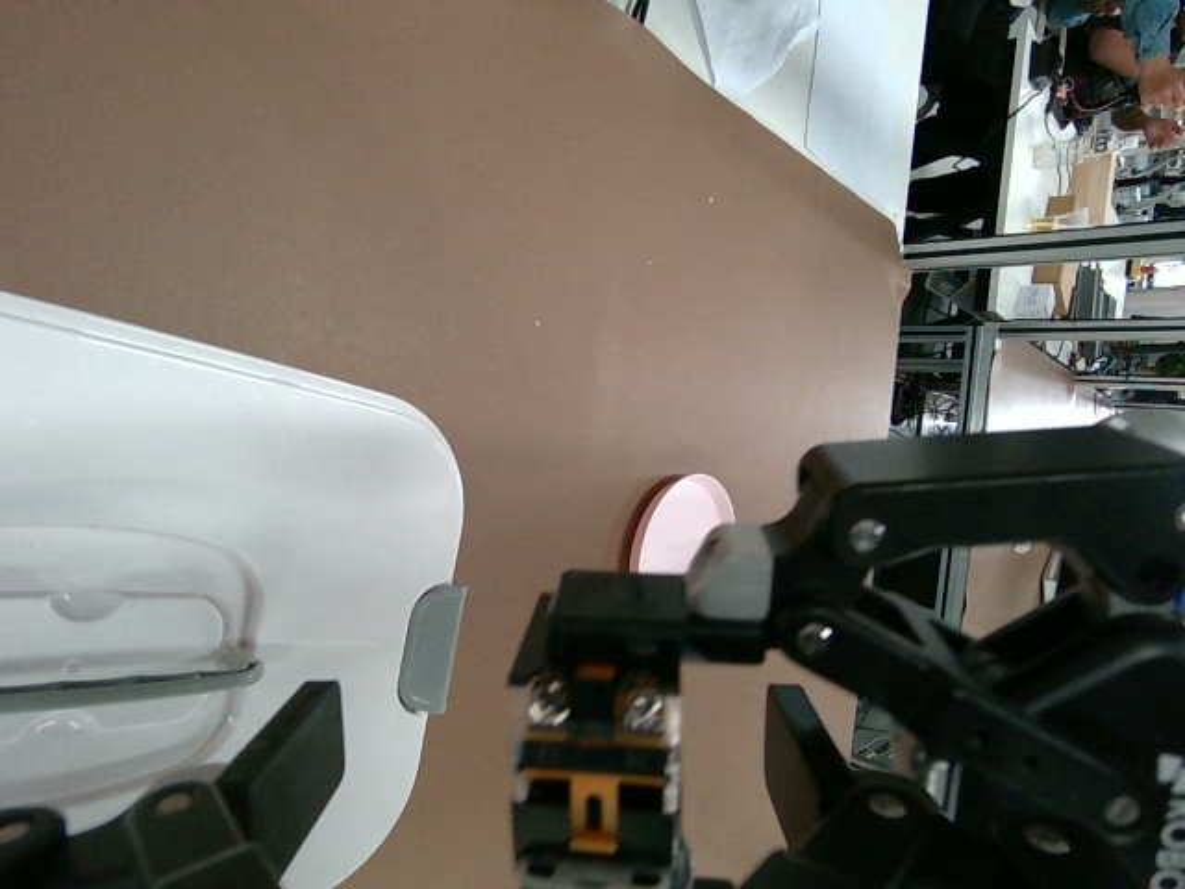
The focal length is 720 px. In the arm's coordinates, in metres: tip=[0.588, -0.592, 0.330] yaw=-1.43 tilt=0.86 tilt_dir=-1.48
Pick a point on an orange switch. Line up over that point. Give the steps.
Orange switch: at (598, 763)
Going straight down, the gripper lands at: (553, 723)
Gap right in the image ~ -0.008 m, ignoring height (the point only appears right of the landing spot because of the viewpoint)
Gap up in the image ~ 0.002 m
Image right, in the arm's axes = (cos(yaw), sin(yaw)) = (cos(-1.43), sin(-1.43)) = (0.140, -0.990)
Image up, in the arm's axes = (-sin(yaw), cos(yaw)) = (0.990, 0.140)
Move = gap right * image right + gap up * image up = -0.008 * (0.140, -0.990) + 0.002 * (0.990, 0.140) = (0.001, 0.008) m
New position = tip + move = (0.588, -0.592) + (0.001, 0.008) = (0.589, -0.584) m
Distance to move = sqrt(0.001**2 + 0.008**2) = 0.008 m
Lined up to begin with (within 0.02 m)? 0.008 < 0.02, so yes
